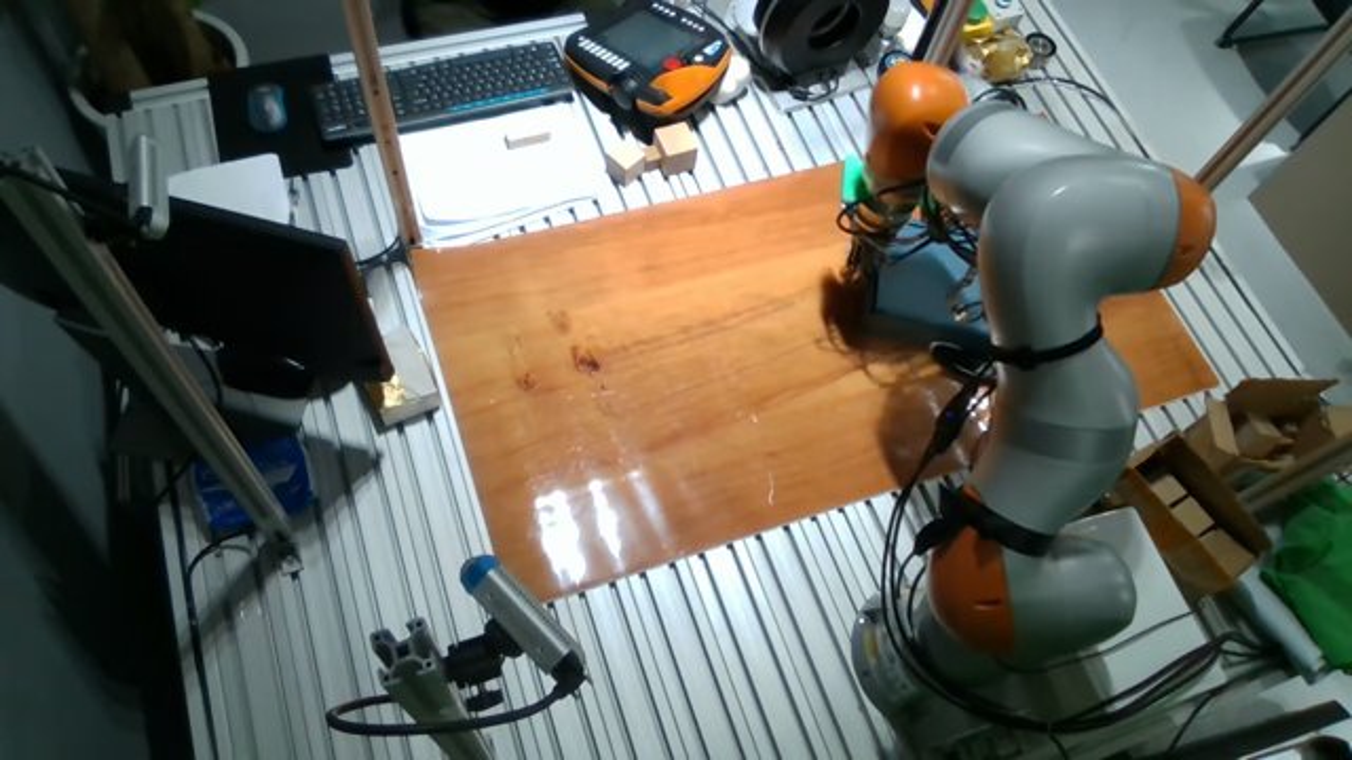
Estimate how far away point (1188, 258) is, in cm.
87.3
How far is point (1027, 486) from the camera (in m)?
0.93
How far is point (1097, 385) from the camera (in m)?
0.89
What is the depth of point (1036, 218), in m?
0.85
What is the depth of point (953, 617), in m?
0.97
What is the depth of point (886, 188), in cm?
130.9
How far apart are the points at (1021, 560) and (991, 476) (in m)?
0.09
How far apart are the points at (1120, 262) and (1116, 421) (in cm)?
15.3
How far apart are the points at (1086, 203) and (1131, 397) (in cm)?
19.8
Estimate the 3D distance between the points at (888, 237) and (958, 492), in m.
0.54
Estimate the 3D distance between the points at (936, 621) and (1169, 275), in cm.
40.6
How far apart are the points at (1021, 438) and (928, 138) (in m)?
0.44
